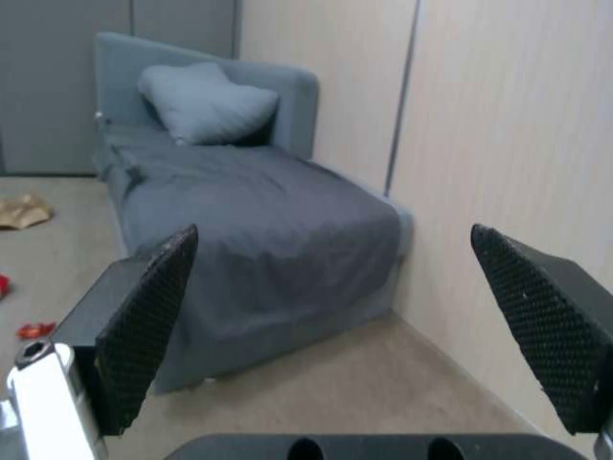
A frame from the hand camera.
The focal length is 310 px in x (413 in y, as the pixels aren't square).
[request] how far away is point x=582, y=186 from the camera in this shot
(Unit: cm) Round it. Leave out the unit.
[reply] 67
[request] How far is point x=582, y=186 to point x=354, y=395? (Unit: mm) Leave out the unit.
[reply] 625
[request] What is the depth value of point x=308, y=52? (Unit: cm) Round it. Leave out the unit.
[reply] 137
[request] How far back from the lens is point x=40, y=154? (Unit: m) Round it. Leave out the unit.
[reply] 1.60
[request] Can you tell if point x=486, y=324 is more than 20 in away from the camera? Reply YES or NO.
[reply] YES
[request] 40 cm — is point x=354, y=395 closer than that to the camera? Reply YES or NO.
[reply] NO
